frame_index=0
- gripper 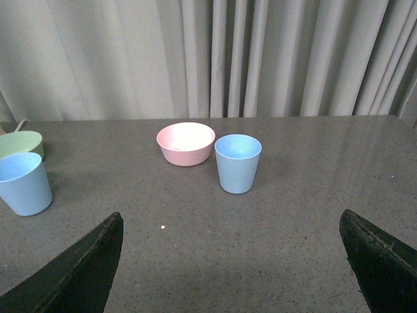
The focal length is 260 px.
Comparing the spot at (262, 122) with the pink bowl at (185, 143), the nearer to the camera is the pink bowl at (185, 143).
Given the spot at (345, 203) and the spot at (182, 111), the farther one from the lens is the spot at (182, 111).
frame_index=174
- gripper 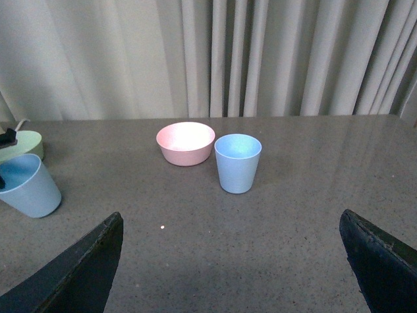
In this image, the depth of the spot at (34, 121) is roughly 72 cm.
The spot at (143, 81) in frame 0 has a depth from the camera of 68 cm.
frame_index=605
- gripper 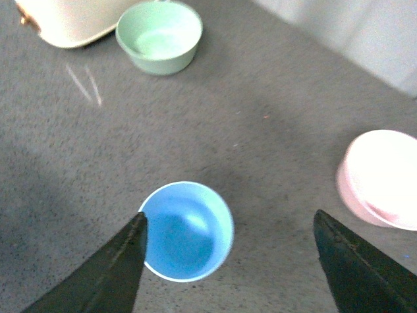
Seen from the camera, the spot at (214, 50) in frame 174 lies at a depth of 61 cm.
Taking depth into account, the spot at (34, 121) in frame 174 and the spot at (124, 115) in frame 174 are 25 cm apart.
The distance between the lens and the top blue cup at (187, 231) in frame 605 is 29 cm.
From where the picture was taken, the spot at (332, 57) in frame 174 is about 64 cm away.
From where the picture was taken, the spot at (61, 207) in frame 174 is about 43 cm away.
